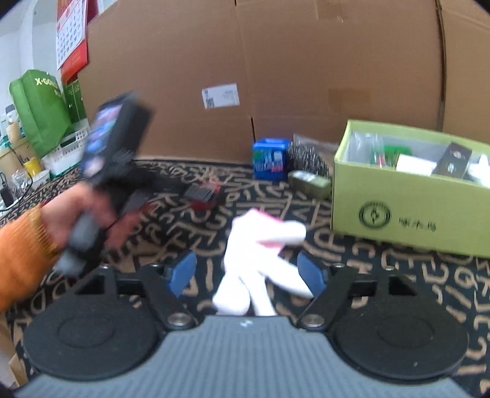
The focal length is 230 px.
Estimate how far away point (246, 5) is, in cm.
27.2
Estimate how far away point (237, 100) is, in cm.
37.8
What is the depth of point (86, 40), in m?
0.485
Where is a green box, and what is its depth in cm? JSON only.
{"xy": [390, 192], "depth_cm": 19.8}
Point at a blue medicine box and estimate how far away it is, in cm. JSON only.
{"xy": [268, 151], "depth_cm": 36.0}
